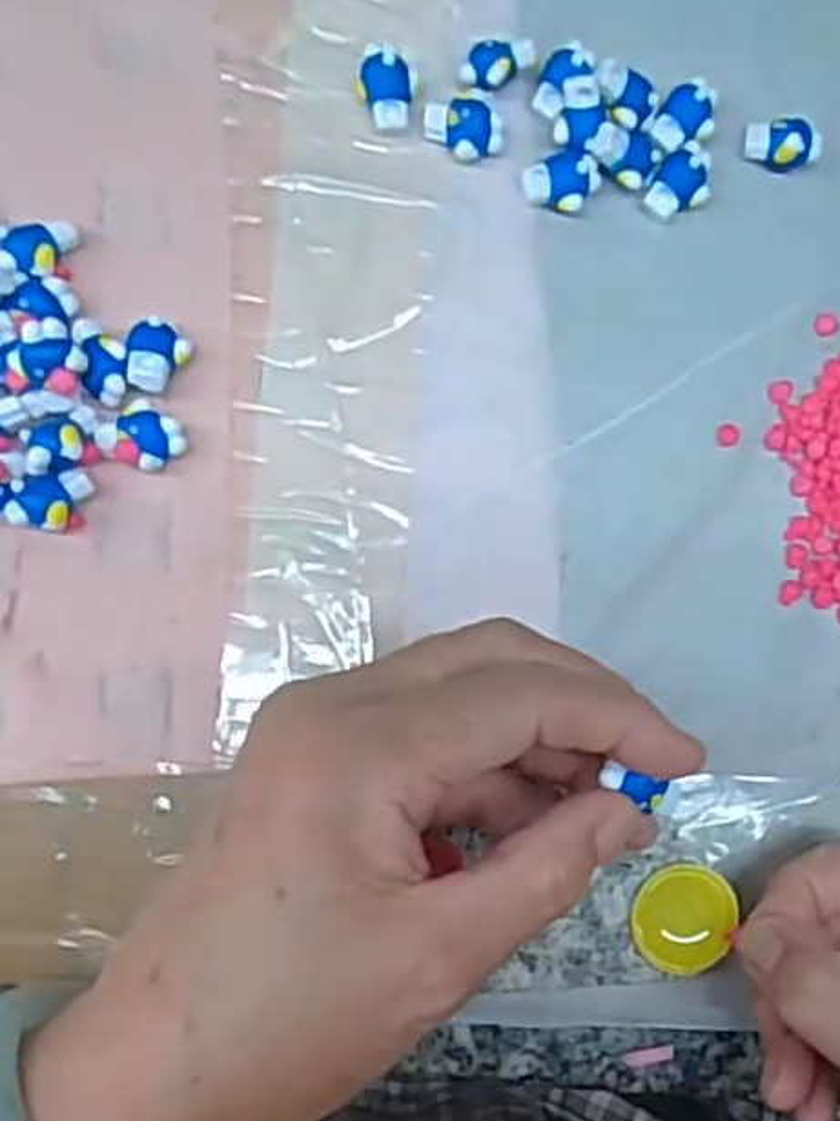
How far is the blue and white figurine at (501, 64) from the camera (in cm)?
28.8
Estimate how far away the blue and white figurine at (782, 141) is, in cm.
29.9
